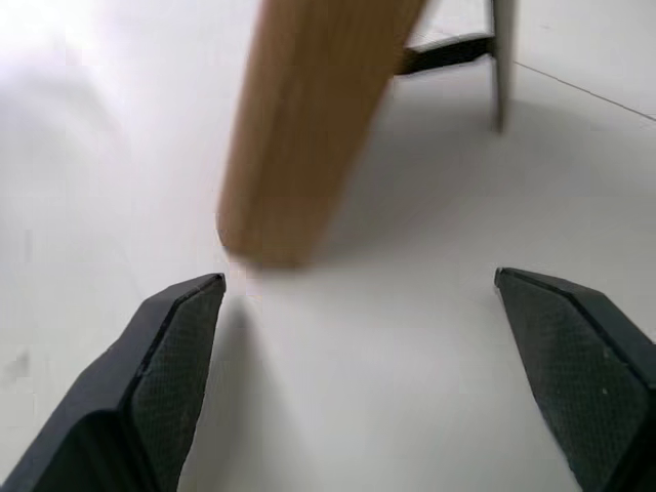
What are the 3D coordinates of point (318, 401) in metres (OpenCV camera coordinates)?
(-0.001, 0.035, 0.091)

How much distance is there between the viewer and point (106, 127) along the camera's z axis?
0.171 meters

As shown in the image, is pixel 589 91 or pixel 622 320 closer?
pixel 622 320

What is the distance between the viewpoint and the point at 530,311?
0.280 ft

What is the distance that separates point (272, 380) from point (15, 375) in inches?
2.42

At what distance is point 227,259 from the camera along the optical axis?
118 mm

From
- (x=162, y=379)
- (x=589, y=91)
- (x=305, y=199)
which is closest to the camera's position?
(x=162, y=379)

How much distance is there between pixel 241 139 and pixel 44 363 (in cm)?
7.2

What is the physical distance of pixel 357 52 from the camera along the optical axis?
7.6 cm

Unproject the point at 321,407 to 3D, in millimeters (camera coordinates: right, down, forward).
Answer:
(0, 36, 90)

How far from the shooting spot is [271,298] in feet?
0.357

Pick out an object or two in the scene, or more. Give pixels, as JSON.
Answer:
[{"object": "dark fold-out stand", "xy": [451, 51]}]

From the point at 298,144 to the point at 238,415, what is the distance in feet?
0.200

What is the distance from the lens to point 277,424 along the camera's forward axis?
0.087 m

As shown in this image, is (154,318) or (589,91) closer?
(154,318)

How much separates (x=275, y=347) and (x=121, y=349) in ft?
0.136

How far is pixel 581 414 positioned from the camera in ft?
0.228

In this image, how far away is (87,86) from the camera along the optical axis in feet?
0.648
